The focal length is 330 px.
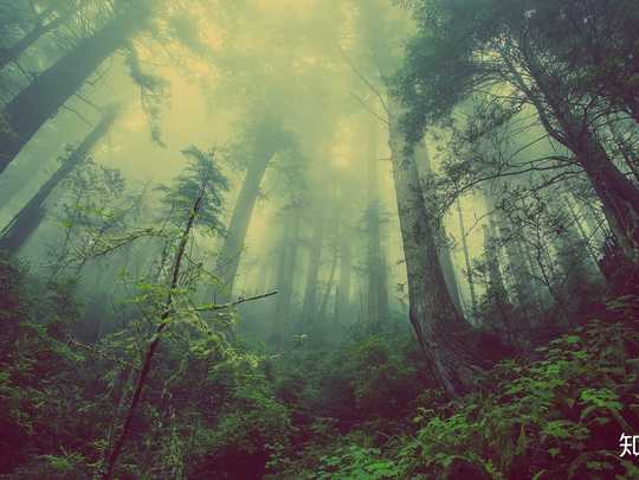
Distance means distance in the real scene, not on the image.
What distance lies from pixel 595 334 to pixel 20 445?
7.94m

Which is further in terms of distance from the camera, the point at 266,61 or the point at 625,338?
the point at 266,61

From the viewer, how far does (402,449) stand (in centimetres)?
362

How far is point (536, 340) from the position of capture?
210 inches

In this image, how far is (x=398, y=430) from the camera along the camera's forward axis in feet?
16.1

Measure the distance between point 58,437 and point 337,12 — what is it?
1353 centimetres

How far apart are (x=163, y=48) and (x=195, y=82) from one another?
2.86 m

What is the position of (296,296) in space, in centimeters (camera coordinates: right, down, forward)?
(-169, 463, 2725)

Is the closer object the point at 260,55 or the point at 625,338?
the point at 625,338

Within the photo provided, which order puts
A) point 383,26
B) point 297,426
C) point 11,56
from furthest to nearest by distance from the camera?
point 383,26 → point 11,56 → point 297,426

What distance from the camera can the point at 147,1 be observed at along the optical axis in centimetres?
1071

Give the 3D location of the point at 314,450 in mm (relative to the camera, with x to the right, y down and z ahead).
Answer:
(-46, 3156, 4986)

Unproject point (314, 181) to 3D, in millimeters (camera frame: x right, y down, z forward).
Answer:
(-228, -4286, 24613)

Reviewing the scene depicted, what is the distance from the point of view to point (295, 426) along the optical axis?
20.8 feet

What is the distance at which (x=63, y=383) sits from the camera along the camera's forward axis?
6.71m

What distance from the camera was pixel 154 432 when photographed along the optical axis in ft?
6.48

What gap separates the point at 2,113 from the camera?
7549 mm

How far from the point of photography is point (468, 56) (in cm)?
583

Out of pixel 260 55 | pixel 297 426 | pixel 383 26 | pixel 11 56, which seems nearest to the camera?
pixel 297 426

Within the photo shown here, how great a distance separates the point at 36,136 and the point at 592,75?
32557 mm

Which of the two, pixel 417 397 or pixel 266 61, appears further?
pixel 266 61

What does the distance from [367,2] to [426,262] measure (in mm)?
9558

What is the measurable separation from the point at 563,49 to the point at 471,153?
216 cm
